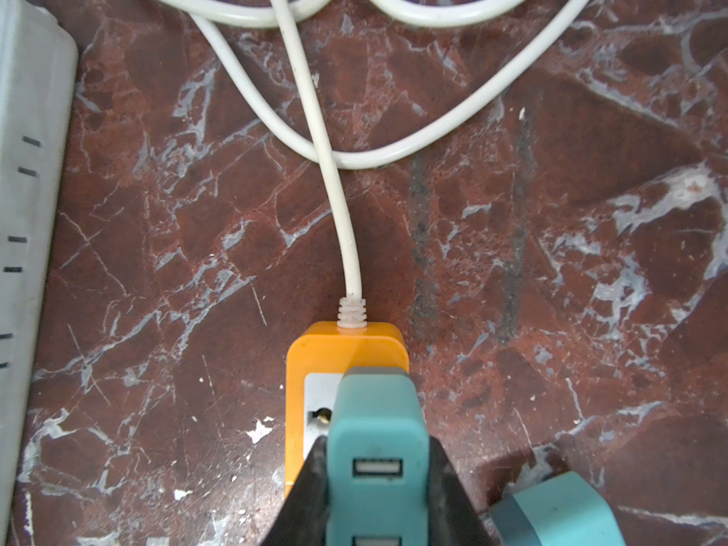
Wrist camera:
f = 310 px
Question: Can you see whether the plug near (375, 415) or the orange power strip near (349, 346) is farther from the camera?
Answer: orange power strip

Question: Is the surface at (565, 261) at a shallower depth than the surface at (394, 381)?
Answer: no

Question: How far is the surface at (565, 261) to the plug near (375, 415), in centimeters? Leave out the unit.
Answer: 12.4

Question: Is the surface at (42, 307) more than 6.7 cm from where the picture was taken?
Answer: yes

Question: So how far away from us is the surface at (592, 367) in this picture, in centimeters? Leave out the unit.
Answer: 14.7

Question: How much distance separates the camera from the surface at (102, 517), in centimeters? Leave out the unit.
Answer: 15.9

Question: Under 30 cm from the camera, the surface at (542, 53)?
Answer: yes

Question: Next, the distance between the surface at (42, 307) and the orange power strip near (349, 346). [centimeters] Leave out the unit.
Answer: 16.2

